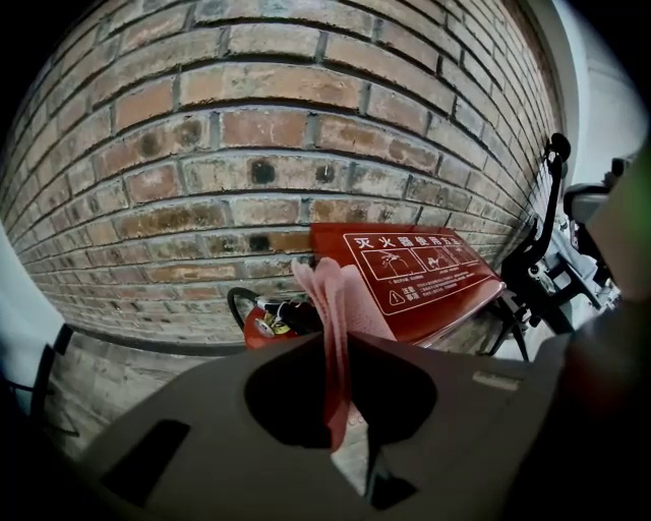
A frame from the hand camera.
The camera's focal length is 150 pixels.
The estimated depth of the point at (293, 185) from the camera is 20.9 centimetres.
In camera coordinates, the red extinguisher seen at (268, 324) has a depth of 19.6 centimetres.
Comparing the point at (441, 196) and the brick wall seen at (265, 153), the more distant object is the point at (441, 196).
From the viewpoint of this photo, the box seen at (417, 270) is 18.9 centimetres away.
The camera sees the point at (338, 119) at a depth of 16.4 centimetres.
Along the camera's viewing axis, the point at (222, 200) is 19.2 centimetres out.
